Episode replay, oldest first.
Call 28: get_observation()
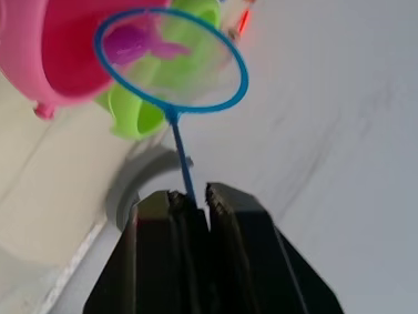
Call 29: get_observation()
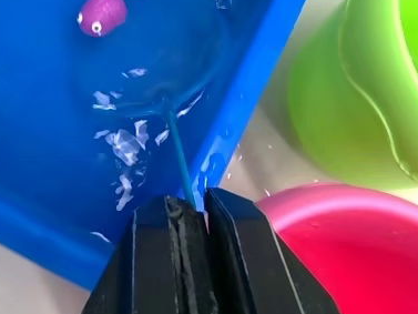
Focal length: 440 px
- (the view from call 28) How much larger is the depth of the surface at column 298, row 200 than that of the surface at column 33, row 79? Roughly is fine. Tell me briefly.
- About 0.63 m.
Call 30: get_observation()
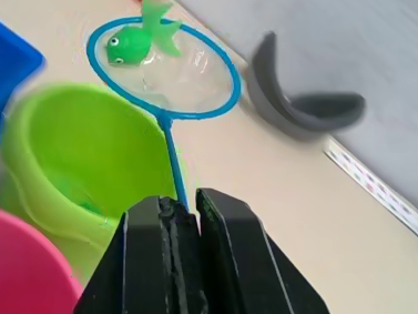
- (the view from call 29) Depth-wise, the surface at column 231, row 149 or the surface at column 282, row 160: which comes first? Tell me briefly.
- The surface at column 231, row 149 sits closer.
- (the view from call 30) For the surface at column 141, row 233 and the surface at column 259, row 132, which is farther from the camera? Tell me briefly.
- The surface at column 259, row 132, by depth.
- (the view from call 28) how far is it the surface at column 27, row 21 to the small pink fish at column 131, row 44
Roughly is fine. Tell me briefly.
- Approximately 0.07 m.
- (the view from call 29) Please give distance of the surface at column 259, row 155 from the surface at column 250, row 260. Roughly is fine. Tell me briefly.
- I'd say 0.12 m.
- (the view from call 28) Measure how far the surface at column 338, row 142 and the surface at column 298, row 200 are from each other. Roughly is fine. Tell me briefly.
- Looks like 0.12 m.
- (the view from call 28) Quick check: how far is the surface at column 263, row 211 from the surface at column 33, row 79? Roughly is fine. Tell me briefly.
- Just about 0.12 m.
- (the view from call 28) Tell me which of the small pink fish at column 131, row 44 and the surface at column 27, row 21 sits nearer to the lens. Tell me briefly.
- Should be the surface at column 27, row 21.
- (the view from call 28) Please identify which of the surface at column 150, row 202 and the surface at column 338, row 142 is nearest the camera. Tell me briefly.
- Looks like the surface at column 150, row 202.
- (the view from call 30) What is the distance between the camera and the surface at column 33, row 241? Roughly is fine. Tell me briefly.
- That's 0.20 m.
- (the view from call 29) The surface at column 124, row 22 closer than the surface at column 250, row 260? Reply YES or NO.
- NO
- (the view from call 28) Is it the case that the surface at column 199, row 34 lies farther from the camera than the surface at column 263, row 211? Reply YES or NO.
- YES
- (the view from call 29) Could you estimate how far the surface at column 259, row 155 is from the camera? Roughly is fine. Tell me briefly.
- I'd estimate 0.19 m.
